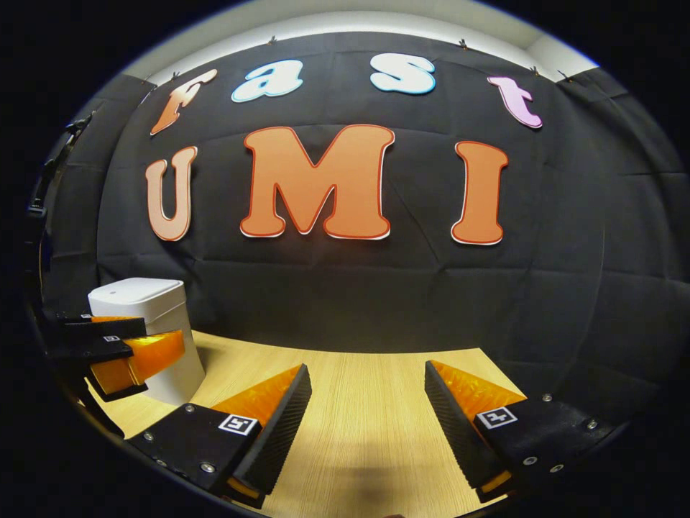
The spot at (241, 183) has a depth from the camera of 497 millimetres.
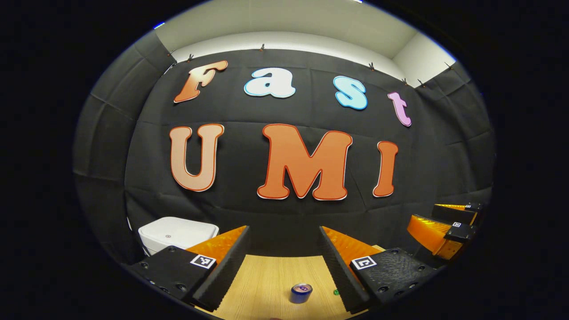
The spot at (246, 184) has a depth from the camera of 554 millimetres.
